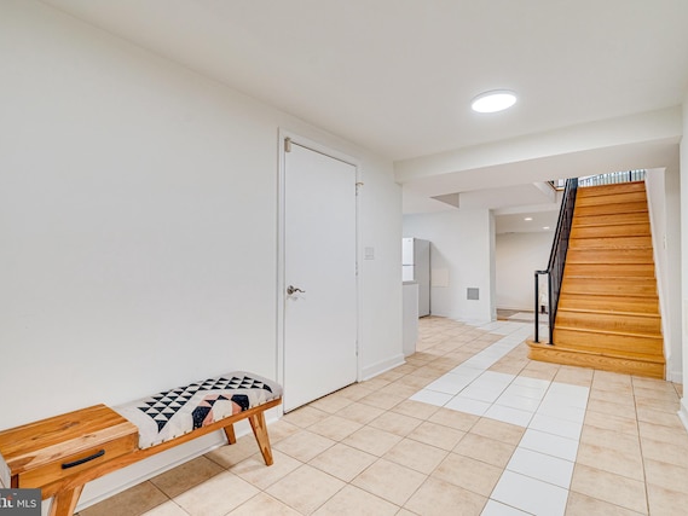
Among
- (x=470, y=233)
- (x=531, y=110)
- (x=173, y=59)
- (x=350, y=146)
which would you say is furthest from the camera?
(x=470, y=233)

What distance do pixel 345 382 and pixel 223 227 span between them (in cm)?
189

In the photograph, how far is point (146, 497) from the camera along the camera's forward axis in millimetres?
1787

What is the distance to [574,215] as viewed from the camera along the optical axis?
597cm

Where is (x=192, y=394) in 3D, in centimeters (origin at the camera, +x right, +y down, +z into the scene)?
(-81, 73, 191)

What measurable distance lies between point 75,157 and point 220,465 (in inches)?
72.0

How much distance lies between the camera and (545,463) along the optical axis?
2055 millimetres

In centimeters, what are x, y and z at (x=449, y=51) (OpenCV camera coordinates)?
(58, -115, 197)

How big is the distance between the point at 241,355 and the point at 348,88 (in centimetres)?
197

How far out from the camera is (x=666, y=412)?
2.72m

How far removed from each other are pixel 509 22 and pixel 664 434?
277cm

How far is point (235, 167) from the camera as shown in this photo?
7.92ft

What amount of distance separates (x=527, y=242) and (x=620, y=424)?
331 inches

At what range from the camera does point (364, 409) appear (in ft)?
9.41

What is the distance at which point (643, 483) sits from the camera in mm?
1852

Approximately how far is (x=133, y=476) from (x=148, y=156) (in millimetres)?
1731

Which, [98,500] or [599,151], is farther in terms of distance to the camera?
[599,151]

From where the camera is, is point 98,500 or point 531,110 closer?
point 98,500

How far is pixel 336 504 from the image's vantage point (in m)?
1.72

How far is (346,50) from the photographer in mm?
1968

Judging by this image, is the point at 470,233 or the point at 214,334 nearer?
the point at 214,334

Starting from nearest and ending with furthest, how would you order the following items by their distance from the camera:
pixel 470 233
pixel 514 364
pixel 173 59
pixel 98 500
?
pixel 98 500, pixel 173 59, pixel 514 364, pixel 470 233

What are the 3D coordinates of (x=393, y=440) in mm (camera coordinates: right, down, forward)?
(327, 1206, 2342)
